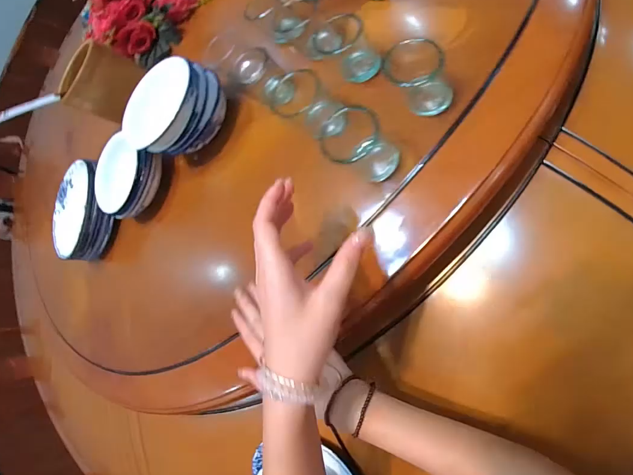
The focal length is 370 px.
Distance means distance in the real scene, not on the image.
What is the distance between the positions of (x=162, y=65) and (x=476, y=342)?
18.80 inches

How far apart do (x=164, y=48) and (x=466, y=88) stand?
0.541 metres

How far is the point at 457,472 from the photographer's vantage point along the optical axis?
0.237 meters

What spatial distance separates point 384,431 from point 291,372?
4.71 inches

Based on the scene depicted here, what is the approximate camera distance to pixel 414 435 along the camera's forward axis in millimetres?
264

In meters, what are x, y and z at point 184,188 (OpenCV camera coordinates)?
(-0.181, -0.068, 0.475)

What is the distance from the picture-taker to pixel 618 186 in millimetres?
282

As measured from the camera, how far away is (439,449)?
25.0 centimetres

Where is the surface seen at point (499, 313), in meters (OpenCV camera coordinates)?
(0.187, 0.078, 0.341)

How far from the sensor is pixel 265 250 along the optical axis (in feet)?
0.778

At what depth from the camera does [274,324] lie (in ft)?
0.750

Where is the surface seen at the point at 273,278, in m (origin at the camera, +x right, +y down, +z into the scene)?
(-0.027, 0.025, 0.230)

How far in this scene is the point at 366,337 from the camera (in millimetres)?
377

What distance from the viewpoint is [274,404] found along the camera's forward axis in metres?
0.226

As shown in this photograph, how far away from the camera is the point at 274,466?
0.230 metres
